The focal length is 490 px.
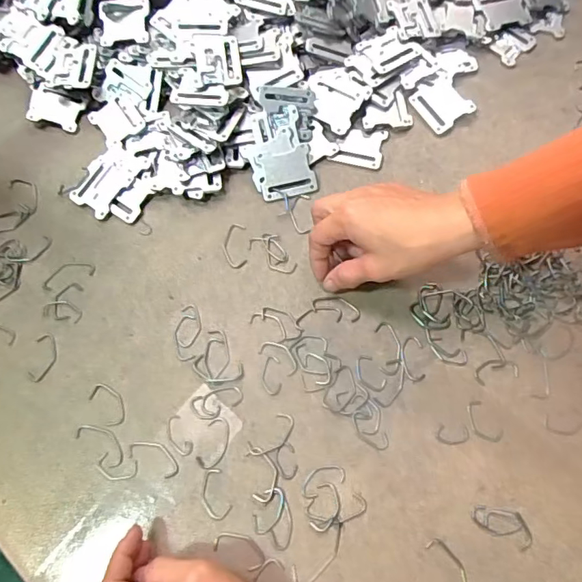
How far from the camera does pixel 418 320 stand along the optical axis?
0.40m

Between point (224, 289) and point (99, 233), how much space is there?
12.9 cm

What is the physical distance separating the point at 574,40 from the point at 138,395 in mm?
536

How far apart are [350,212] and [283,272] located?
99mm

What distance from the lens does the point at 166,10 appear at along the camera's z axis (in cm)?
46.6

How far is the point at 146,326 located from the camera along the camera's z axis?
1.334ft

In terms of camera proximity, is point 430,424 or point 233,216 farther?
point 233,216

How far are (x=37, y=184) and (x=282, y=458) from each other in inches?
13.40

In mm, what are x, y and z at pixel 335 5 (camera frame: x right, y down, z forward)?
(44, -277, 480)

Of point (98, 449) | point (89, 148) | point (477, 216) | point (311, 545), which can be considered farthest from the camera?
point (89, 148)

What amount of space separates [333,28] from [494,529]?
0.46 m

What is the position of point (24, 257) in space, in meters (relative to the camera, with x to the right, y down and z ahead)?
(-0.237, -0.030, 0.439)

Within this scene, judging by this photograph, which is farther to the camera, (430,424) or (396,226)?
(430,424)

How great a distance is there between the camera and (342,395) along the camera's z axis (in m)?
0.38

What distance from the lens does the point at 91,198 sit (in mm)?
447

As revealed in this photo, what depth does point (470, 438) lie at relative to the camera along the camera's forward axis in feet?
1.18

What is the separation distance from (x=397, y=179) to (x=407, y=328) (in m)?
0.14

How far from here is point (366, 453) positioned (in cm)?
35.9

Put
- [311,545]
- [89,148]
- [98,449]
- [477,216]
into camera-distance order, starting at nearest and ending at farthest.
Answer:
[477,216] < [311,545] < [98,449] < [89,148]

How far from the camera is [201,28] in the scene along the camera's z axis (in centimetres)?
45.4

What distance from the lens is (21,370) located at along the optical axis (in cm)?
39.9

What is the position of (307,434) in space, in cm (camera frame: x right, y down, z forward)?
(1.2, 10.7, 36.6)

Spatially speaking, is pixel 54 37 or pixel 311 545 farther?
pixel 54 37
